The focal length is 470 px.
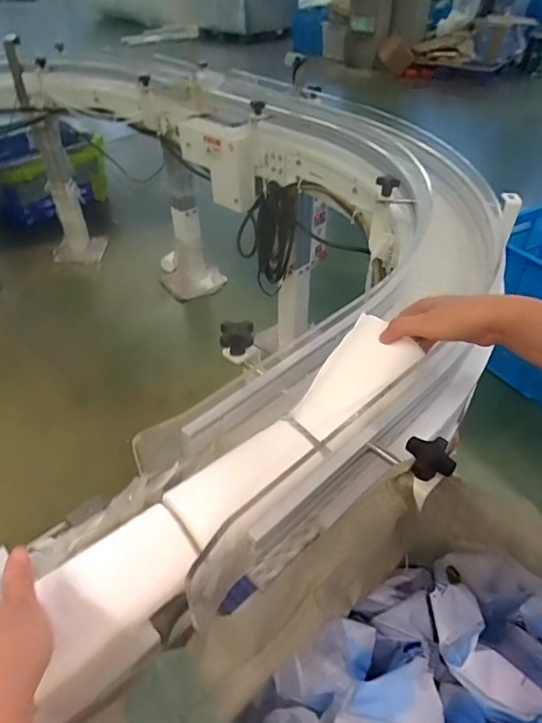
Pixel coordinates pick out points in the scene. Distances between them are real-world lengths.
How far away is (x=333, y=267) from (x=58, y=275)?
1.263 metres

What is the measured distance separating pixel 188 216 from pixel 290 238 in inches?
27.15

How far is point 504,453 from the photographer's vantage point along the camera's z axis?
5.075 feet

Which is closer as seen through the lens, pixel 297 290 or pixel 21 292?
pixel 297 290

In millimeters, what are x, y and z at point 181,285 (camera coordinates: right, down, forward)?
(-416, -355, 2217)

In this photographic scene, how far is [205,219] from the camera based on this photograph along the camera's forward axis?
2.062m

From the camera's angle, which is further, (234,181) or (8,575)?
(234,181)

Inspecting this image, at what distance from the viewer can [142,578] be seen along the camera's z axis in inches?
15.19

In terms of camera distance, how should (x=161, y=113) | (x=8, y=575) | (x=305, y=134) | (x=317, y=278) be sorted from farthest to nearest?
(x=317, y=278) > (x=161, y=113) > (x=305, y=134) > (x=8, y=575)

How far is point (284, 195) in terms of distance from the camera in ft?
4.681

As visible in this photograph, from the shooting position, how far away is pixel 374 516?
0.464 meters

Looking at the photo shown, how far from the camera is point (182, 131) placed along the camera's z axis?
5.233ft

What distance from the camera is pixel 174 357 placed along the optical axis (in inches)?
85.10

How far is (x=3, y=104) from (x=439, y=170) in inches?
71.62

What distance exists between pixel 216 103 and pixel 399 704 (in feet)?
5.308

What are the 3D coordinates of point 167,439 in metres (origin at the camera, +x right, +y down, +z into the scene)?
(-0.102, 0.077, 0.469)

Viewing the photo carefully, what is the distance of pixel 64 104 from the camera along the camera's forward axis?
185.1cm

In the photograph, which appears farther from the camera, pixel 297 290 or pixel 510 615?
pixel 297 290

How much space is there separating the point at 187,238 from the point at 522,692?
6.485 feet

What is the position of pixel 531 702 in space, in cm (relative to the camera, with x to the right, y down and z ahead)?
(24.1, 31.5, 43.9)

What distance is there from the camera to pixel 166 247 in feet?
7.126

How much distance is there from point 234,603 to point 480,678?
251mm

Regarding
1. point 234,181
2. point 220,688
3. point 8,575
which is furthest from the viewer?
point 234,181
